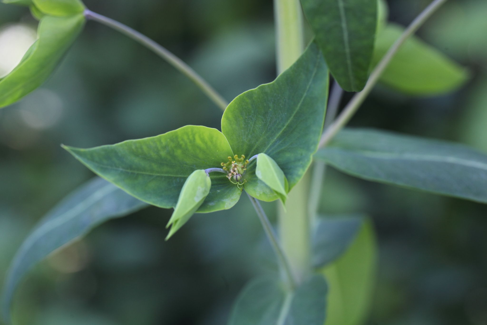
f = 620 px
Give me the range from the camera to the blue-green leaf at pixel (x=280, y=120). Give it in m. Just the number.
0.198

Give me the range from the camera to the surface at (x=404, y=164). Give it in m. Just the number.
0.258

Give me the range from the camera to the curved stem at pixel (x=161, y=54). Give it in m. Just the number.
0.256

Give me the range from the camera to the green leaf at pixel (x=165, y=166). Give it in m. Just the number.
0.196

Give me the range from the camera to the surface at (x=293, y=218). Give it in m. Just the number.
0.279

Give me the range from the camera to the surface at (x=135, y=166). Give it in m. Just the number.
0.192

